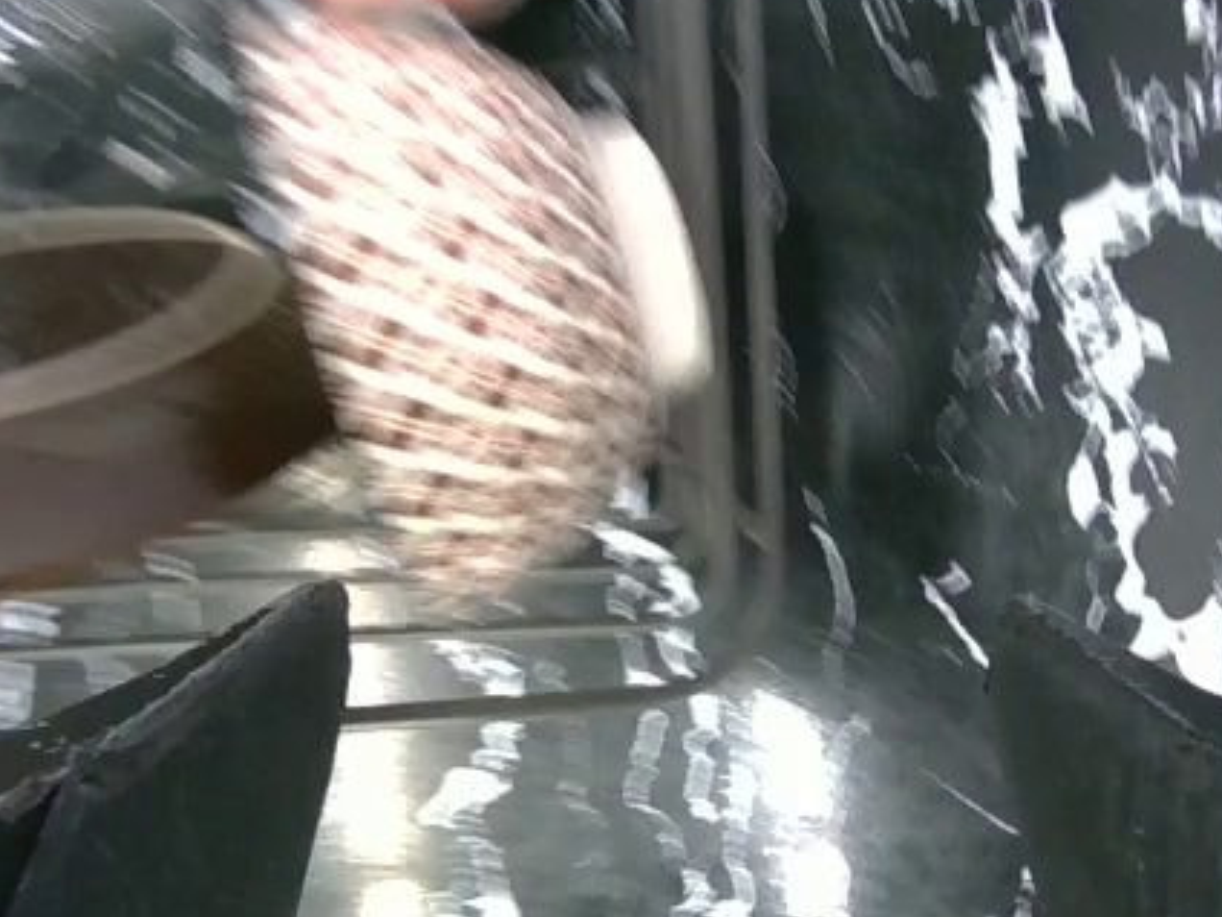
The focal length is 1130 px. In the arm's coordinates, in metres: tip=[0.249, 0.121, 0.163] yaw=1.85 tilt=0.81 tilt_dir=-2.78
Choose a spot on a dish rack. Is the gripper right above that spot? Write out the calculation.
Dish rack: at (675, 578)
Where the gripper would land: (714, 514)
Offset right in the picture ≈ -0.011 m
Offset up in the picture ≈ -0.017 m
Picture right, in the arm's axes = (cos(yaw), sin(yaw)) = (cos(1.85), sin(1.85)) = (-0.276, 0.961)
Picture up, in the arm's axes = (-sin(yaw), cos(yaw)) = (-0.961, -0.276)
Move = offset right * picture right + offset up * picture up = -0.011 * (-0.276, 0.961) + (-0.017) * (-0.961, -0.276) = (0.019, -0.006) m
Target = tip + move = (0.249, 0.121) + (0.019, -0.006) = (0.268, 0.115) m
Distance to move = sqrt(0.019^2 + (-0.006)^2) = 0.01992 m
Lined up (within 0.02 m)? 0.01992 < 0.02, so yes
